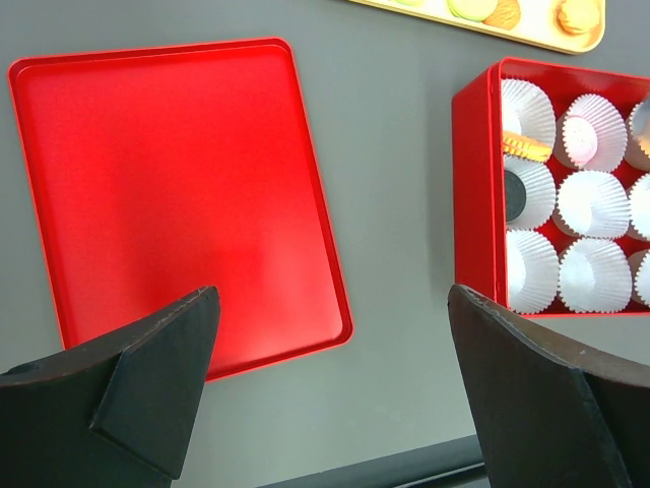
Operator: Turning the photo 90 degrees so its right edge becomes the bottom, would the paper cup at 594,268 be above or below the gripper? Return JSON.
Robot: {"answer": "below"}
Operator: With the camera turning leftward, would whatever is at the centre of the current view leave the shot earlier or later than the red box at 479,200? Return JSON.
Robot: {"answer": "later"}
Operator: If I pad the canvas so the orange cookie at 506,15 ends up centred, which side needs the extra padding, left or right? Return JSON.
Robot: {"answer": "right"}
